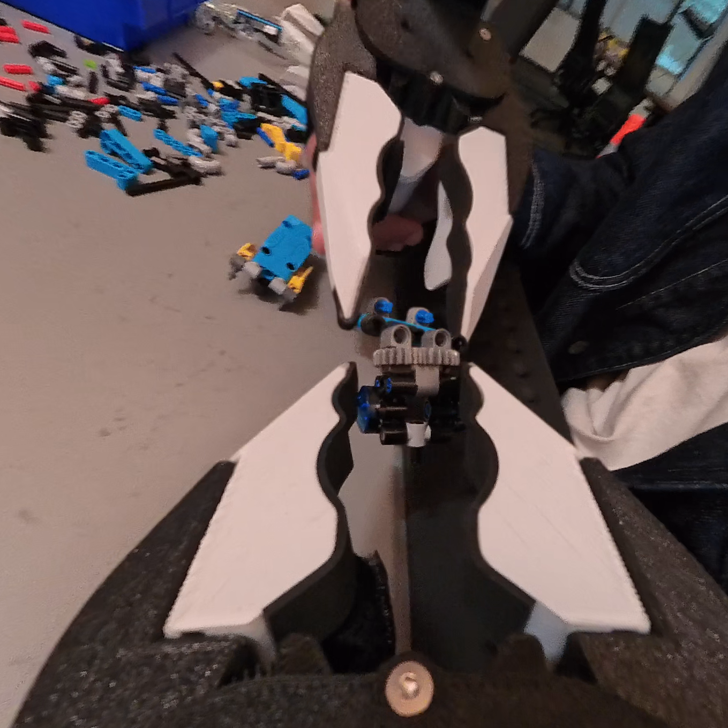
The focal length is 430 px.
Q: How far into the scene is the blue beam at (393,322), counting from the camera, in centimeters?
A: The blue beam at (393,322) sits about 15.4 cm away.
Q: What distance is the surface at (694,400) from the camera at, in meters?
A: I'd estimate 0.251 m.
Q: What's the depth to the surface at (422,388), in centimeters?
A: Estimated at 13.4 cm.
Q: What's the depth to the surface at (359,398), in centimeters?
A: Roughly 14.3 cm.
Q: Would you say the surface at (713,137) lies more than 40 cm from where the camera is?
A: no
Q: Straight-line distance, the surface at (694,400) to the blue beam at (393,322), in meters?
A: About 0.226 m.
